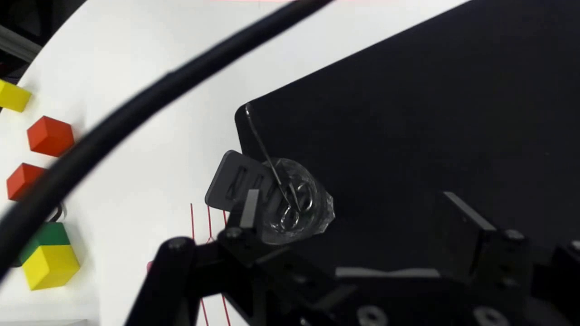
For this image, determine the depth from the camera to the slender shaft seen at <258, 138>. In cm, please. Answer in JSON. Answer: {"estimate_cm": 44.2}
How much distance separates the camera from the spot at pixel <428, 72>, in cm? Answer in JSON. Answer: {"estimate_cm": 37.8}
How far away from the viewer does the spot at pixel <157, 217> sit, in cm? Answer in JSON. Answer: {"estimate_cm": 47.9}
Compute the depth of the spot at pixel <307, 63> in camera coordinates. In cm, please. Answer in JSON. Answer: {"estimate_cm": 44.4}
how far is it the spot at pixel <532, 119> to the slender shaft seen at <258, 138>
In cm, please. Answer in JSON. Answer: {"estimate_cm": 32.0}
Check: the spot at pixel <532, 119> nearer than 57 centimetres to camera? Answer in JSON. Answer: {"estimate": true}
